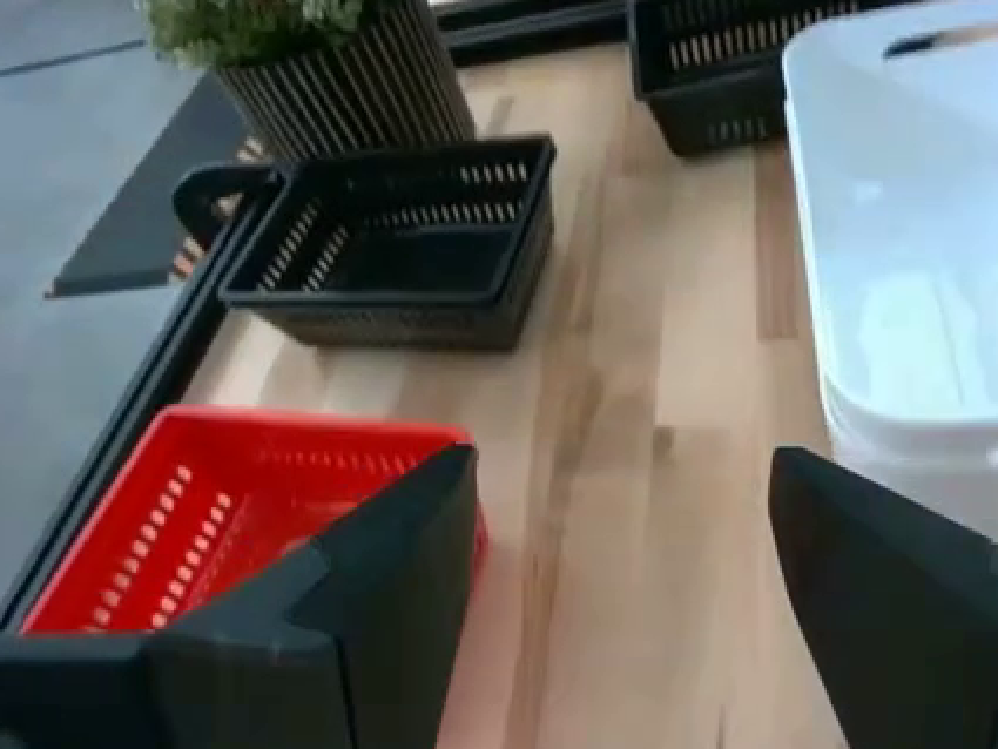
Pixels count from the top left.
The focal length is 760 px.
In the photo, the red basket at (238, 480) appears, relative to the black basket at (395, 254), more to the left.
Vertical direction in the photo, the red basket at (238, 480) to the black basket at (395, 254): up.
